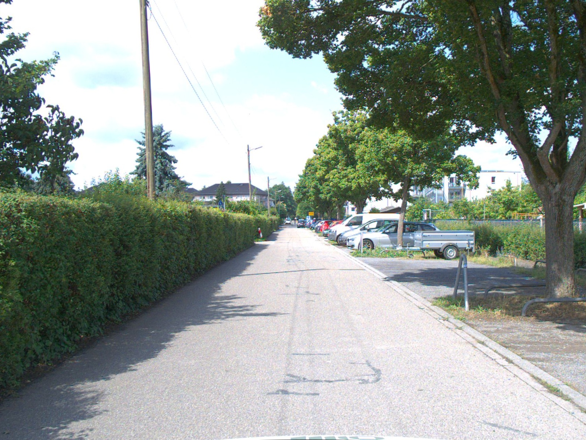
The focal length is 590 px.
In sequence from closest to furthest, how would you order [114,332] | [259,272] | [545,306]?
1. [114,332]
2. [545,306]
3. [259,272]

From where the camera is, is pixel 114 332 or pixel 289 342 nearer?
pixel 289 342

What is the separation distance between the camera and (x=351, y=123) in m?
39.9

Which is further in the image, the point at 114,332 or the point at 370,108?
the point at 370,108

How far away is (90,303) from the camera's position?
7.28 metres

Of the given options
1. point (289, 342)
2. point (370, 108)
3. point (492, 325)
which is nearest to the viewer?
point (289, 342)

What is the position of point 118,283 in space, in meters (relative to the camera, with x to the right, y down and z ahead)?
(-2.54, 0.89, 8.66)

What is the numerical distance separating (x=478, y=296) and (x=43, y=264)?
807 centimetres

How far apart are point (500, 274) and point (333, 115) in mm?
26241

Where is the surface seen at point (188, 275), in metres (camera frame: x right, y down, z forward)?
(-2.46, 1.23, 13.98)

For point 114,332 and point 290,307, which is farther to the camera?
point 290,307

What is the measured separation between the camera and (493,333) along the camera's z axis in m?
7.96

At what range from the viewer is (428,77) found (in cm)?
1233

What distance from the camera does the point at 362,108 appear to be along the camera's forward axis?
14.5m

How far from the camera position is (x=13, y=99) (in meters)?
7.04

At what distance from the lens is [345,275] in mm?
15811

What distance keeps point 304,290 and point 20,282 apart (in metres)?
7.65

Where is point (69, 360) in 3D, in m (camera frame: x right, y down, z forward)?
(-2.36, 1.41, 6.30)

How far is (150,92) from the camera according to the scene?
13466mm

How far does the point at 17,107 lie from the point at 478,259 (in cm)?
1733

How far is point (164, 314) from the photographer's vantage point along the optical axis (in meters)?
9.26

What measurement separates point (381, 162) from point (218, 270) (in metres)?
10.2

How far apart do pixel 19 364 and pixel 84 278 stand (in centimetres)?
157
